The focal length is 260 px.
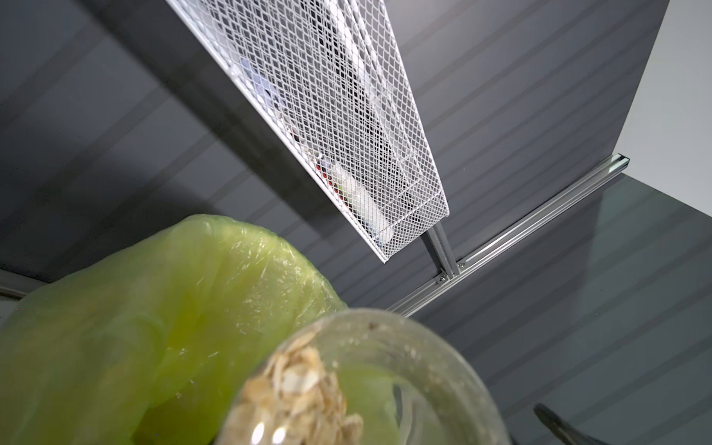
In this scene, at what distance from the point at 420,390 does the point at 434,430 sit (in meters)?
0.012

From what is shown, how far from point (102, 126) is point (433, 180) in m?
0.341

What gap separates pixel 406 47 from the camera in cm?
31.9

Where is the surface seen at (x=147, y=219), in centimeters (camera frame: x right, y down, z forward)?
(-26.5, -0.3, 34.1)

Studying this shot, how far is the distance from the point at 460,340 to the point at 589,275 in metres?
0.314

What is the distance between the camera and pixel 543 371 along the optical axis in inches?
20.85

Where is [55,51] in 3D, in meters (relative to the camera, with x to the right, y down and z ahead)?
(-0.252, -0.134, 0.226)

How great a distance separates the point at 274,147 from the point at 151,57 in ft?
0.449

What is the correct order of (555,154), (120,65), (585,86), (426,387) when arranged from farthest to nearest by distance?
(555,154)
(585,86)
(120,65)
(426,387)

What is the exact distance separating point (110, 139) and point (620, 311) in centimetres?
86.1

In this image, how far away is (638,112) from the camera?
0.548 m

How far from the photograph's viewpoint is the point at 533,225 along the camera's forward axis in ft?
2.185

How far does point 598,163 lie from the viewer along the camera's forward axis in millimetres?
649

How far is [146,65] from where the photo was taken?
0.251 m

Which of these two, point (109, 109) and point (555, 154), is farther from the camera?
point (555, 154)

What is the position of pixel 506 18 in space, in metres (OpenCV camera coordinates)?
(0.198, -0.249, 0.339)

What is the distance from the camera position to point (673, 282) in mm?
504

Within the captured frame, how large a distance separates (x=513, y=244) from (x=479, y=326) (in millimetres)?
218

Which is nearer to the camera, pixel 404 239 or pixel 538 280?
pixel 404 239

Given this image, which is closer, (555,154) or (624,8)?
(624,8)

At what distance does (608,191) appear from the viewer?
2.103 feet

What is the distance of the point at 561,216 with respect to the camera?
0.662m

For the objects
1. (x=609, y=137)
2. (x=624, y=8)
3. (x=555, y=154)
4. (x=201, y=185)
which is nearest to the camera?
(x=201, y=185)
